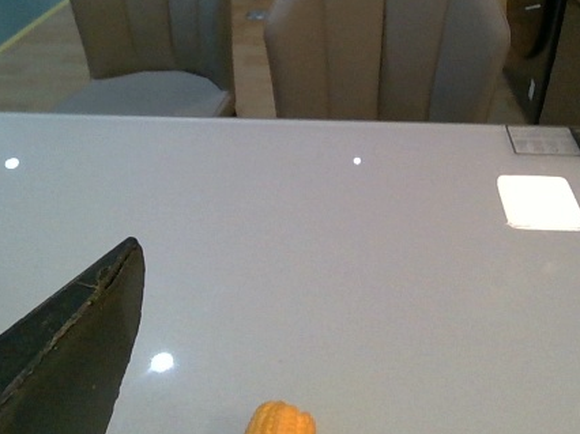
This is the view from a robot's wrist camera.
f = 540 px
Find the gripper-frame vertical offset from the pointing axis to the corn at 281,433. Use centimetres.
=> down: 28.4 centimetres
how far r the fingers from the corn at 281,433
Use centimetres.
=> 31.9 centimetres
